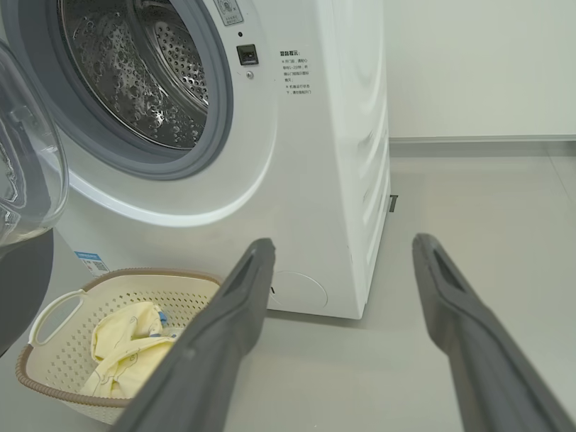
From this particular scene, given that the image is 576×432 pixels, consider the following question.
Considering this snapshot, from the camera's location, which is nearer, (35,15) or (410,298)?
(35,15)

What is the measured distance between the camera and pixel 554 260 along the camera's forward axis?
0.64 m

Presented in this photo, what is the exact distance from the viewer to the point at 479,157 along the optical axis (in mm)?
1012

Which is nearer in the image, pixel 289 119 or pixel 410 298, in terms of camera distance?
pixel 289 119

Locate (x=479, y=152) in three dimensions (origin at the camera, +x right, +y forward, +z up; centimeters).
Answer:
(59.9, 104.2, 20.1)

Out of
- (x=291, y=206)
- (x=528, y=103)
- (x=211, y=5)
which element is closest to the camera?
(x=211, y=5)

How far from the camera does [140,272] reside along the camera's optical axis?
67.5 centimetres

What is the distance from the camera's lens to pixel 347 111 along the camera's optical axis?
0.43 metres

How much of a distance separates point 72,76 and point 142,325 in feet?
1.31

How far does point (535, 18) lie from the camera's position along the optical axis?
0.75 meters

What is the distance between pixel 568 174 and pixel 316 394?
862 millimetres

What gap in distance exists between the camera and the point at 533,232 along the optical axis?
71.4 cm

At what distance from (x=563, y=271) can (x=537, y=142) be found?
583 millimetres

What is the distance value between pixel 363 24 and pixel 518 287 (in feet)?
1.77

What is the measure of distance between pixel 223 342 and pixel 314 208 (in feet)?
1.33

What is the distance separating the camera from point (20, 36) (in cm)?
49.4

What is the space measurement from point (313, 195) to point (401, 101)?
65.5 centimetres

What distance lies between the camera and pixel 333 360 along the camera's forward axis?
0.59 m

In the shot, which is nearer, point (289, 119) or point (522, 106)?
point (289, 119)

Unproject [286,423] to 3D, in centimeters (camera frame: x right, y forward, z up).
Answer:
(-0.2, 52.9, -30.0)

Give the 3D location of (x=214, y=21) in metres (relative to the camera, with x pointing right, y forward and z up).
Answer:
(-0.079, 0.390, 0.210)

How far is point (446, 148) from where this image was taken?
43.25 inches

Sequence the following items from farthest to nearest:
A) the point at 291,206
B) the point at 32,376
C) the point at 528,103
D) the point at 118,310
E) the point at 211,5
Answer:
the point at 528,103
the point at 118,310
the point at 32,376
the point at 291,206
the point at 211,5
